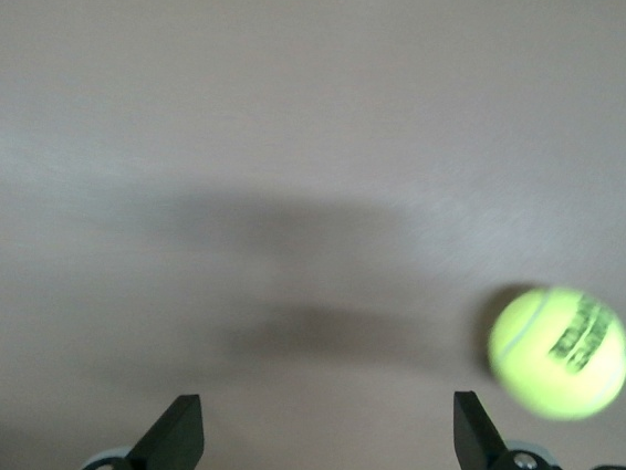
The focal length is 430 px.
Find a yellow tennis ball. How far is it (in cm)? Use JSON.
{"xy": [559, 348], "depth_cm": 21.1}
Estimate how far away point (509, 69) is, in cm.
26.4
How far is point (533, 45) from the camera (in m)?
0.262
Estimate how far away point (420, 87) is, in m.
0.267
